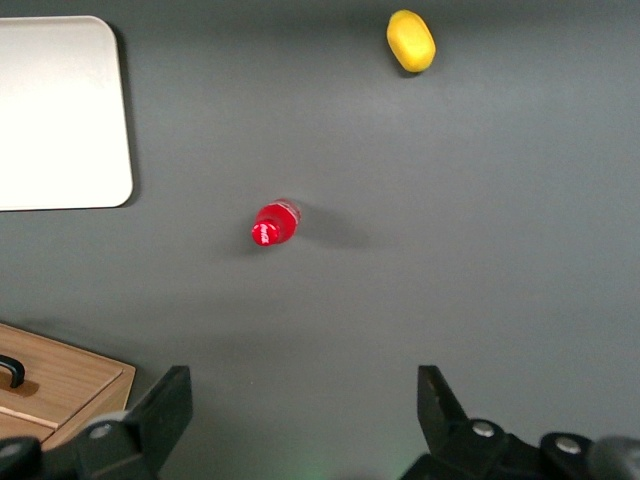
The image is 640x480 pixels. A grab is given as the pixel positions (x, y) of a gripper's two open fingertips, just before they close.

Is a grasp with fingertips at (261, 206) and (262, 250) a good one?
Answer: Yes

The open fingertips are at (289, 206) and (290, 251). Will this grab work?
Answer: No

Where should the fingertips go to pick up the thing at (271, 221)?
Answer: [[255, 210], [291, 243]]

